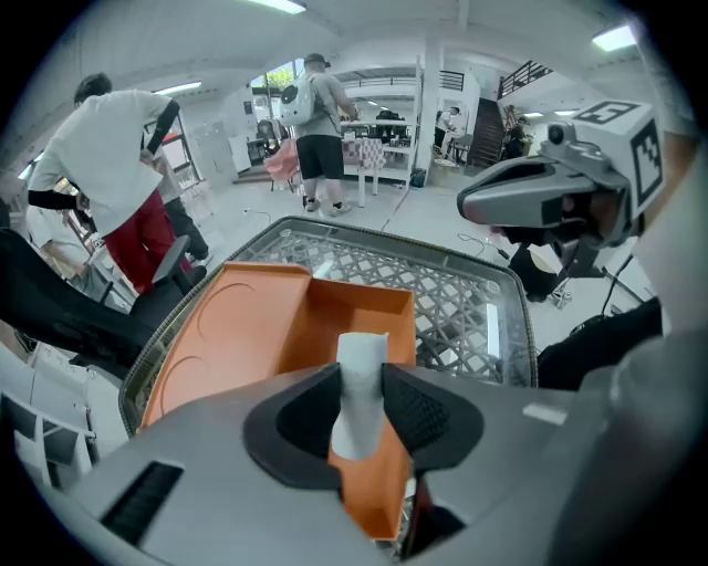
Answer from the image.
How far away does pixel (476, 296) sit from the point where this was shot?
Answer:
268 mm
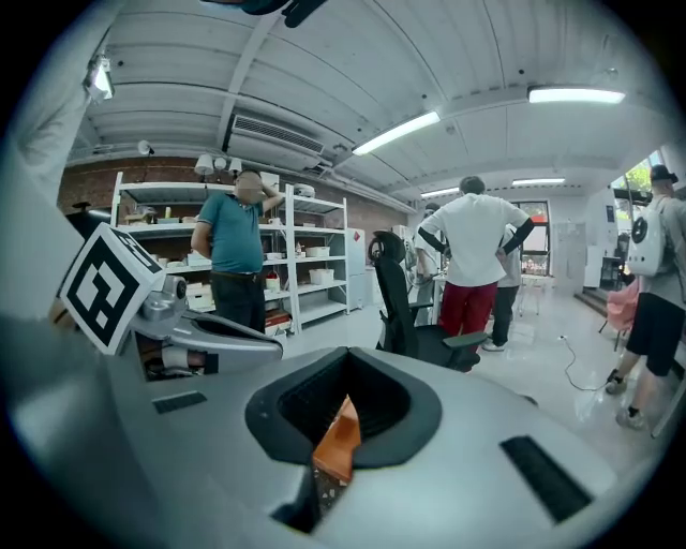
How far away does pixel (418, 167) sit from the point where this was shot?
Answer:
3018 mm
